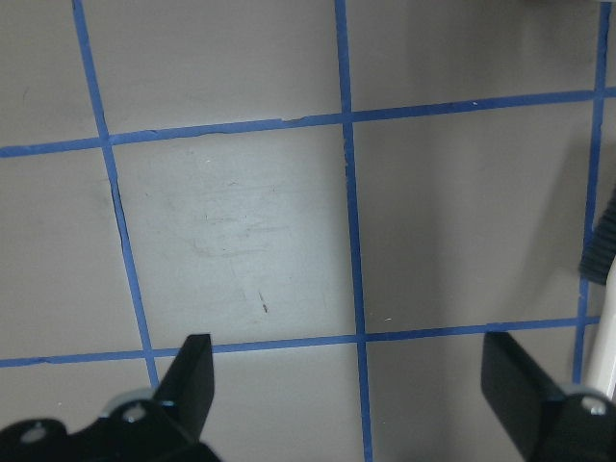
- From the tips of the fingers, how far forward along the approach axis is the brush handle in millimeters?
- 295 mm
- Is the target, the brush handle, left or right of where the fingers are?
- right
